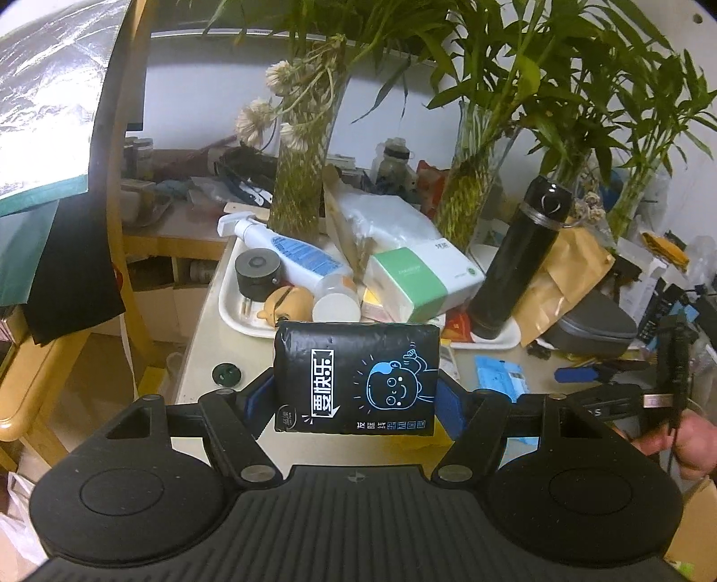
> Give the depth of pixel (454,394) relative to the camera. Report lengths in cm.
11.0 cm
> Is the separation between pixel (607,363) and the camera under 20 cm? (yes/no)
No
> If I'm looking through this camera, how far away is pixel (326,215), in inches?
17.8 in
